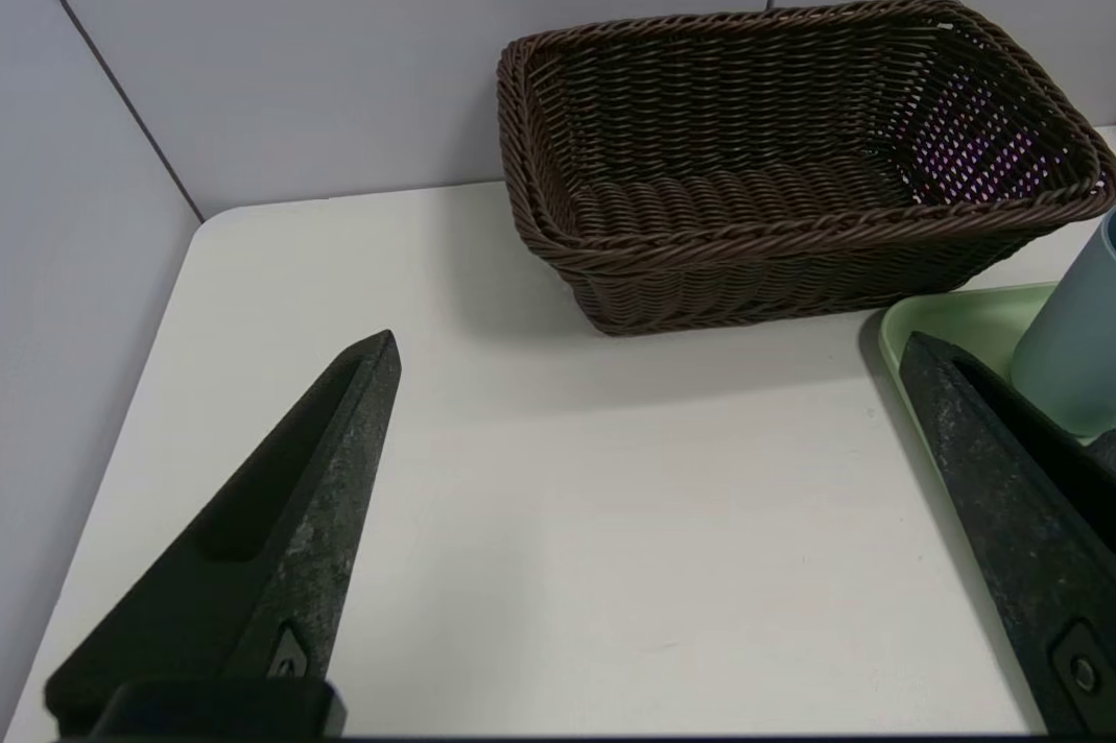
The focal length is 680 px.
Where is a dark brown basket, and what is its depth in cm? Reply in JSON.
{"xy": [788, 162], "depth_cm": 47.1}
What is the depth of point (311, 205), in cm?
48.4
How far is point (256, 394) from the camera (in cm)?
38.1
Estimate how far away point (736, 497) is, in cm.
33.1
